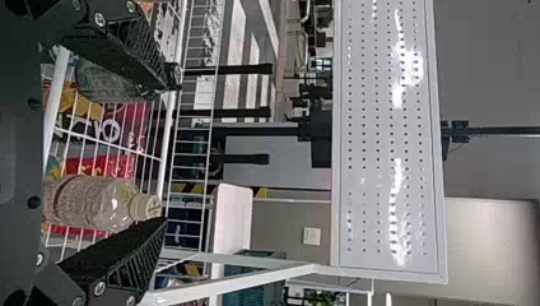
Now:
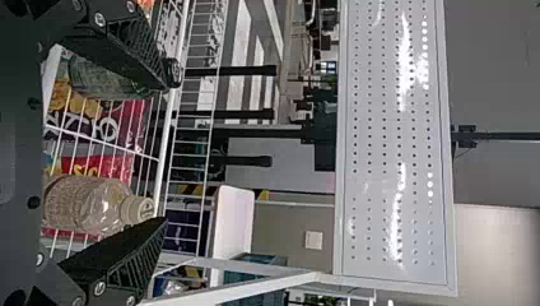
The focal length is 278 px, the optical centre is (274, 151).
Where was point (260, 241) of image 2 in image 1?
[259, 237]
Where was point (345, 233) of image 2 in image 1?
[342, 227]
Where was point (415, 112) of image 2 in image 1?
[407, 109]
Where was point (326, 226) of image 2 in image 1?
[324, 222]
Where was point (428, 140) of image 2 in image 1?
[419, 136]
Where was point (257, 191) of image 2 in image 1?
[255, 189]
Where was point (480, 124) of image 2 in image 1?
[473, 121]
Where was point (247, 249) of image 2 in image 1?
[246, 245]
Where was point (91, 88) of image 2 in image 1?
[97, 92]
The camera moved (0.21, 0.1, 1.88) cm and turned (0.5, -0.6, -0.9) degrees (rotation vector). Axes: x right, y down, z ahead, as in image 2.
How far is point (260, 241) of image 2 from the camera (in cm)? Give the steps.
Match in image 1: (259, 237)
Lens distortion: small
Corrected for the turn = (259, 237) rotated by (-0.5, 0.6, 0.9) degrees = (261, 239)
Shift in y = 239 - 241 = -2 px, too small to triangulate
Depth by eye ≈ 210.8 cm
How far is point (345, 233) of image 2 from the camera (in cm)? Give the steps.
Match in image 1: (342, 227)
Lens distortion: small
Corrected for the turn = (342, 227) rotated by (-0.5, 0.6, 0.9) degrees = (344, 231)
Shift in y = 231 - 233 = -2 px, too small to triangulate
Depth by eye ≈ 44.9 cm
